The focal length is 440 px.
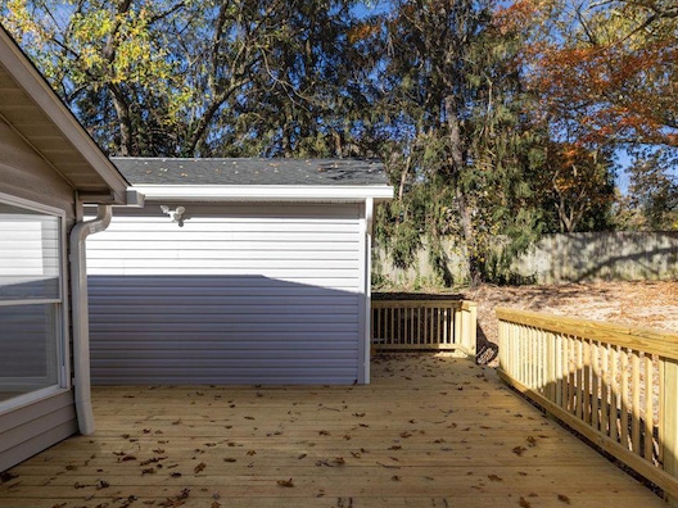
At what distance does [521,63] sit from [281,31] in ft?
21.0

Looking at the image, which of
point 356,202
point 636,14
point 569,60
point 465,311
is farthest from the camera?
point 569,60

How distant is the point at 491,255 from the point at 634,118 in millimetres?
4826

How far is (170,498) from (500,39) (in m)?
12.2

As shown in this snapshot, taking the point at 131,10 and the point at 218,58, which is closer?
the point at 131,10

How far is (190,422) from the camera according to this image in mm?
4047

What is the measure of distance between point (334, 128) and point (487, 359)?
7983 mm

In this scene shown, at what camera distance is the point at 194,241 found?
5309 mm

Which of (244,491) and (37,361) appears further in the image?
(37,361)

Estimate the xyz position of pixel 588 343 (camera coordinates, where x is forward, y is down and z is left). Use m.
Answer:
(3.36, 0.68, -1.93)

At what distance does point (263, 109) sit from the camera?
12727mm

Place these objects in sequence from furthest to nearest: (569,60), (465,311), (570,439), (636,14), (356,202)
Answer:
1. (569,60)
2. (636,14)
3. (465,311)
4. (356,202)
5. (570,439)

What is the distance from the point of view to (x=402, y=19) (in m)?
12.4

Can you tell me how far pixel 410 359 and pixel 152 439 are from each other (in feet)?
13.3

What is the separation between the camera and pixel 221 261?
5.32 m

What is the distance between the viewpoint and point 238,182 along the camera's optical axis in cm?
507

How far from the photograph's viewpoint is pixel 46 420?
3472 mm

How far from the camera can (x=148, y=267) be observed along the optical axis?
5.35 m

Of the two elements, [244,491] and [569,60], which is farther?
[569,60]

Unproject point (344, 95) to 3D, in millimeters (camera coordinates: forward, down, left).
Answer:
(12936, -4759, -185)

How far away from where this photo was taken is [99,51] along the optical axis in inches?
381

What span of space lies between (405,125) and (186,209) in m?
8.75

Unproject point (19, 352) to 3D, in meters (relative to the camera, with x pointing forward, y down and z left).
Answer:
(3.61, 0.77, 2.53)
